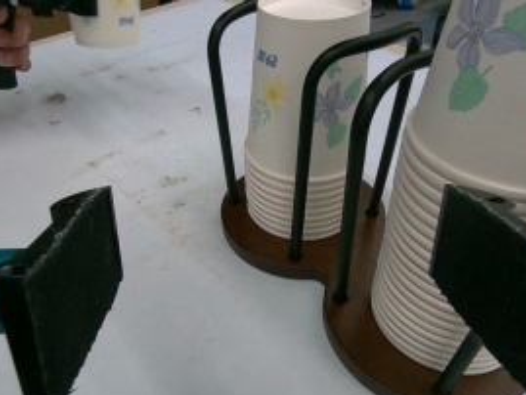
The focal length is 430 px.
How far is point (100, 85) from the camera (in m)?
0.466
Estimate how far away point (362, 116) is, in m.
0.153
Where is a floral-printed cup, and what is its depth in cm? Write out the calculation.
Pixel: (108, 30)
Edges: (71, 23), (137, 23)
Apparent size = 137 - 71 = 66 px
Real size ~ 5.2 cm
Distance from the camera = focal length * real size / apparent size = 430 * 5.2 / 66 = 33.9 cm
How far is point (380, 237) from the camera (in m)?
0.259
